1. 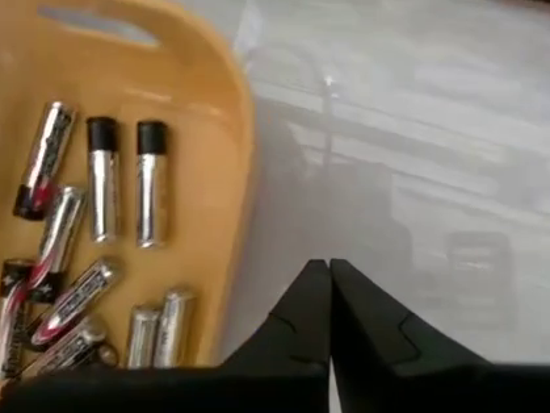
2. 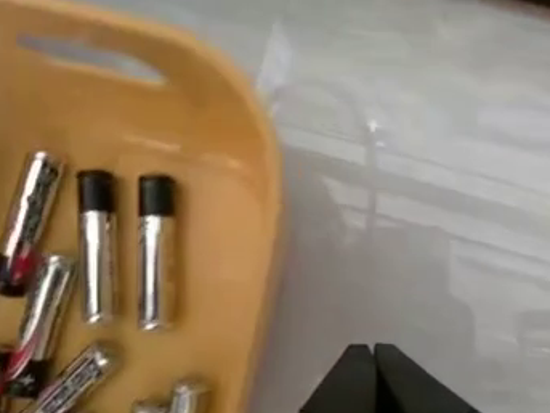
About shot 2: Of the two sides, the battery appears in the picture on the left.
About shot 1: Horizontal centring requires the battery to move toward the right.
